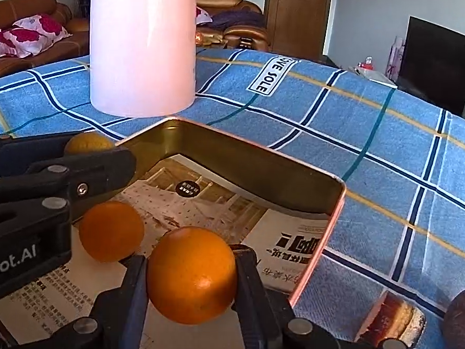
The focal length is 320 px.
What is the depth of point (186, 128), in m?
0.260
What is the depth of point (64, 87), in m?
0.403
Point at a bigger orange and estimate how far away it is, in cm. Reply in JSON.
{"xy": [192, 275], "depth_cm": 10.2}
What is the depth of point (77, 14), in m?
3.521
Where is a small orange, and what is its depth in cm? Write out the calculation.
Location: (111, 231)
Edge pixels: (82, 245), (141, 216)
Size in pixels = sqrt((141 - 82)^2 + (245 - 216)^2) = 66 px
Real size ≈ 3.9 cm
Depth = focal length * real size / size in pixels = 320 * 3.9 / 66 = 18.9 cm
